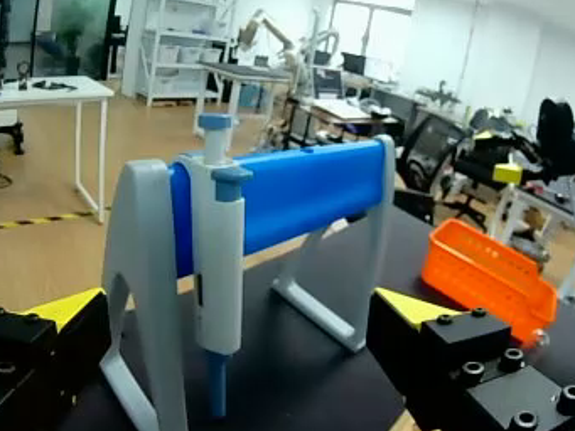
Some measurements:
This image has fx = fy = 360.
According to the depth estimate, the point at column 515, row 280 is 24.7 inches from the camera.
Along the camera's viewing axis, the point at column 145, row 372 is 13.7 inches out.
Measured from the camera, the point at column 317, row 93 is 87.0 inches away.
